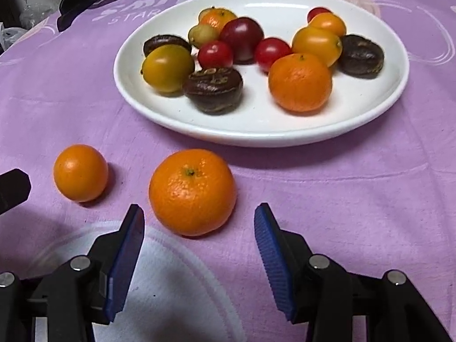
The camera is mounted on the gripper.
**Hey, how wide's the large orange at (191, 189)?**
~4.3cm

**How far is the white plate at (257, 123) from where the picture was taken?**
~17.9cm

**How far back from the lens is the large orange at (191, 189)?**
~12.4cm

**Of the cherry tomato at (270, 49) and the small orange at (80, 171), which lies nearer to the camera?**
the small orange

